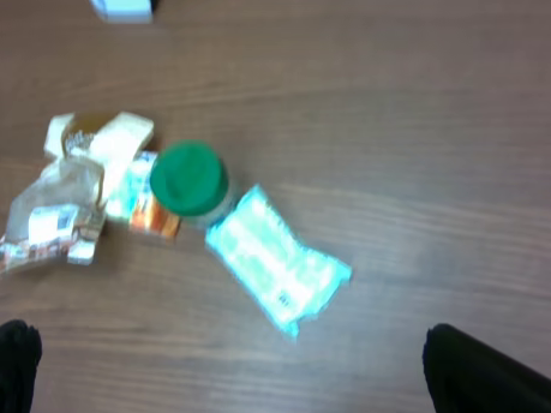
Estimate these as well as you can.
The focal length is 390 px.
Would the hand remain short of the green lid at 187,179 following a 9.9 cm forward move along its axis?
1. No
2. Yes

2

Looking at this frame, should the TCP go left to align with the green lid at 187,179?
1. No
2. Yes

2

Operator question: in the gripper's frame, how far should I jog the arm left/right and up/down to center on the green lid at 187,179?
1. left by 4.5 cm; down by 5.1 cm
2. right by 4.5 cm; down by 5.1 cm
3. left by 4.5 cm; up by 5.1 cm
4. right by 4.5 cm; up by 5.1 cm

1

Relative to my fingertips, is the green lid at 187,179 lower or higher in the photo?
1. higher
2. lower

1

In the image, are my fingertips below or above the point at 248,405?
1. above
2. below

1

